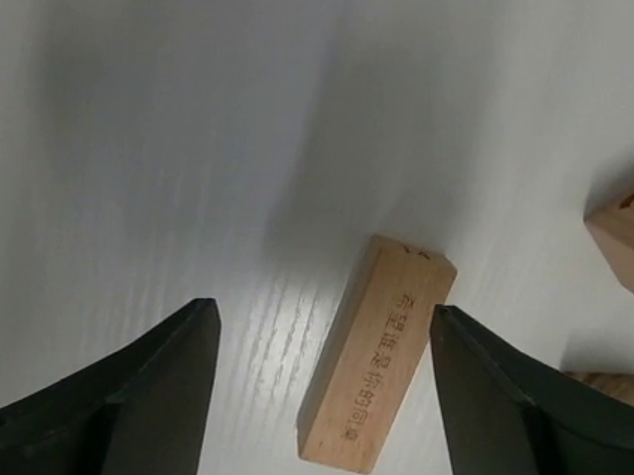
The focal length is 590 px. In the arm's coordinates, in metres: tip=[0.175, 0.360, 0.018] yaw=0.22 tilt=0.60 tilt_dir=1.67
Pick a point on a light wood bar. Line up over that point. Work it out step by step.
Light wood bar: at (378, 352)
Going straight down, the gripper lands at: (310, 279)
Error right in the picture ≈ 0.019 m
Error up in the picture ≈ -0.020 m
Picture right, in the arm's axes = (cos(yaw), sin(yaw)) = (cos(0.22), sin(0.22)) = (0.976, 0.218)
Picture up, in the arm's axes = (-sin(yaw), cos(yaw)) = (-0.218, 0.976)
Move = error right · picture right + error up · picture up = 0.019 · (0.976, 0.218) + (-0.020) · (-0.218, 0.976) = (0.023, -0.015) m
Target = tip + move = (0.175, 0.360) + (0.023, -0.015) = (0.198, 0.345) m
Distance to move = √(0.023² + (-0.015)²) = 0.027 m
Lined up before the move (within 0.02 m)? 0.027 ≥ 0.02, so no
